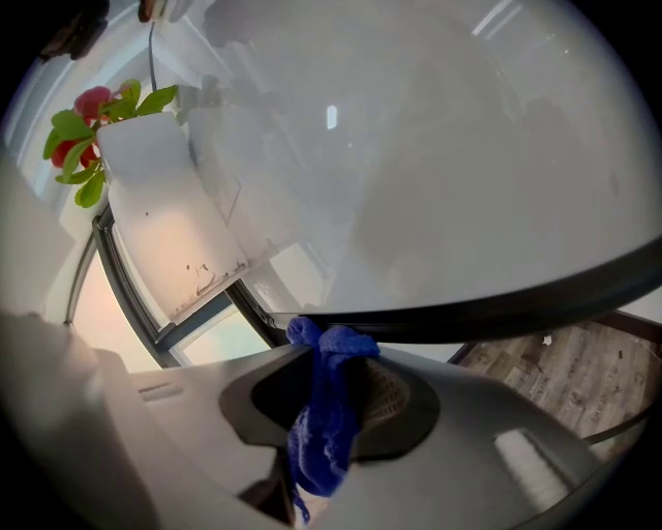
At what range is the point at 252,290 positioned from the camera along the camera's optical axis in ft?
0.474

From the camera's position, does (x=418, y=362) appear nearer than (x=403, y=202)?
No

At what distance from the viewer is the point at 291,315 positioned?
0.118 meters

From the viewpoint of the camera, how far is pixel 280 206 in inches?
2.46

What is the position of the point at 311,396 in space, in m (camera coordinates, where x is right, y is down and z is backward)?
(-0.014, 0.094, -0.091)

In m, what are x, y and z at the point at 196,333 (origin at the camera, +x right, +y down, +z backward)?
(-0.713, 0.363, -0.627)

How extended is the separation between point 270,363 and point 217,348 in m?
0.900

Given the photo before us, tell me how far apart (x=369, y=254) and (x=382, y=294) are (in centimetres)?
1.8

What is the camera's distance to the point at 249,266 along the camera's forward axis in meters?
0.111

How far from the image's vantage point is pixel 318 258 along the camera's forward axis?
6.7cm

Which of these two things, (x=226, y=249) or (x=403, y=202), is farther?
(x=226, y=249)

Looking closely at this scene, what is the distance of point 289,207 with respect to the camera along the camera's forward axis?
60 millimetres

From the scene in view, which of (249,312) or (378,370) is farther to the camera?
(249,312)

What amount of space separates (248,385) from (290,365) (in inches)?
1.05

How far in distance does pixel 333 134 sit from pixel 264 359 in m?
0.105

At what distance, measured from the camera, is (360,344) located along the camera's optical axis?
0.281 feet

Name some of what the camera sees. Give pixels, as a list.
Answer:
- blue cloth (322, 414)

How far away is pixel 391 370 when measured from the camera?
64mm
